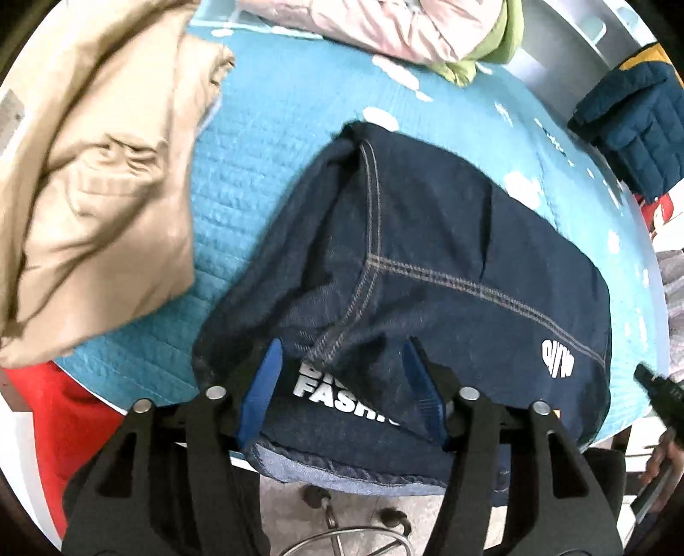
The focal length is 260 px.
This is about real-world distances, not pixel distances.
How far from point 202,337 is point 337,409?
9.1cm

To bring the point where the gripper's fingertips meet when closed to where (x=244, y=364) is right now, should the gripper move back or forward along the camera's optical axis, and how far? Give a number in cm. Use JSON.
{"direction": "back", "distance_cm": 4.2}

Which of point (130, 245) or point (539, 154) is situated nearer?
point (130, 245)

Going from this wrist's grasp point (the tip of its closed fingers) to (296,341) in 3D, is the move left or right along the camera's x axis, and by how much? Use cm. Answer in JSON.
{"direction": "left", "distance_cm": 2.5}

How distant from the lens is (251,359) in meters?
0.092

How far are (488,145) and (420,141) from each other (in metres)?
0.209

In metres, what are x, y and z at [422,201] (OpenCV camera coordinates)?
(0.059, -0.054, 0.181)

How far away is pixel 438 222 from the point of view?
179mm

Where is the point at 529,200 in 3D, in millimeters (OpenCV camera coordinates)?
(272, -108, 298)

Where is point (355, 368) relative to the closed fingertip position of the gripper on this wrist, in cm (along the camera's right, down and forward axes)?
(0.8, 1.9, 1.4)

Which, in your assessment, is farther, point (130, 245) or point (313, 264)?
point (313, 264)

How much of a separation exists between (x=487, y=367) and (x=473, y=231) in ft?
0.336

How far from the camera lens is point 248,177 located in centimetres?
19.0

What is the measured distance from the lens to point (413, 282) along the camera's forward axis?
166 mm

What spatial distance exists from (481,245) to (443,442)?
0.521 ft

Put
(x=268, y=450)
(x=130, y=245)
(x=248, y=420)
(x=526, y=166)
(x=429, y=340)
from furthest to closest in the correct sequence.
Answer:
(x=526, y=166), (x=429, y=340), (x=268, y=450), (x=130, y=245), (x=248, y=420)

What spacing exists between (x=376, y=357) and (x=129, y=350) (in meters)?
0.161

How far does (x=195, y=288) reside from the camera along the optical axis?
0.151m

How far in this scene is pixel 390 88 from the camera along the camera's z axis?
29.7cm

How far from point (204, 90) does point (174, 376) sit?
18.7 centimetres

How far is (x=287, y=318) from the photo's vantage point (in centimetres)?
14.4

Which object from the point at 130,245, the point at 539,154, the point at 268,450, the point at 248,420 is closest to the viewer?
the point at 248,420

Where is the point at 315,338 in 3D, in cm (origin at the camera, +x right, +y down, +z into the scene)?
(-1.5, 3.5, 14.3)

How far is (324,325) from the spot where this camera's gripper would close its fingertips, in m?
0.020

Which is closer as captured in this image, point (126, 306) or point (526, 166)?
point (126, 306)

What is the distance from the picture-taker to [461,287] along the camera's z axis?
169mm

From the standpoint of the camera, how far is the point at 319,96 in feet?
0.820
